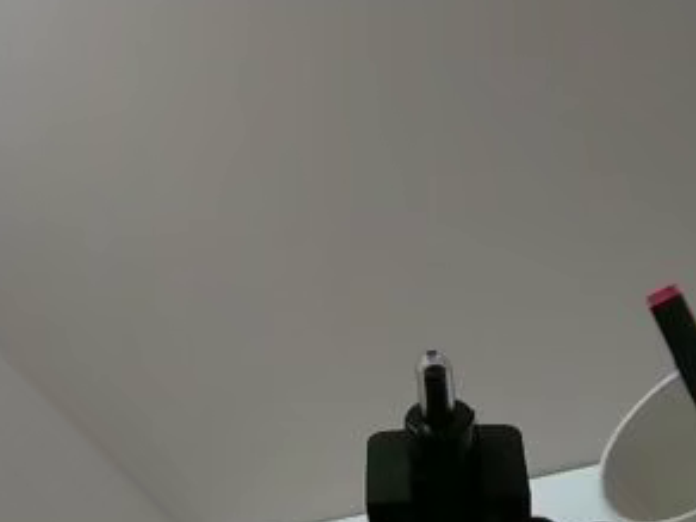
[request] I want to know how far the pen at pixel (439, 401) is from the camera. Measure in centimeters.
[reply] Around 15.7cm
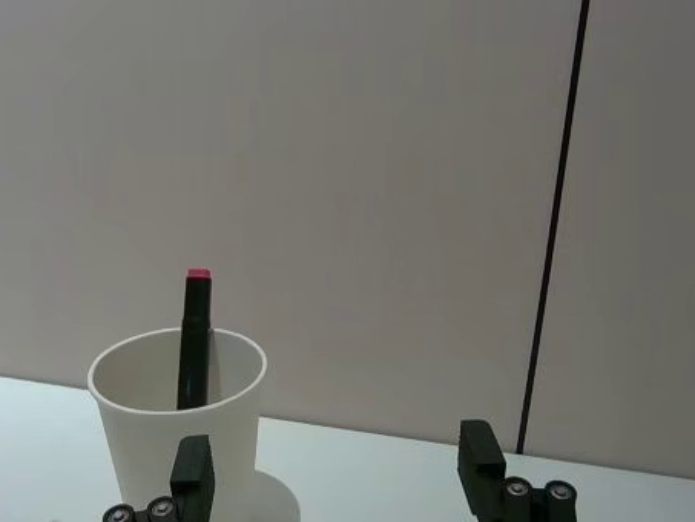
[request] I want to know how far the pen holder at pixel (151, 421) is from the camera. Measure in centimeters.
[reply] Around 25.4cm
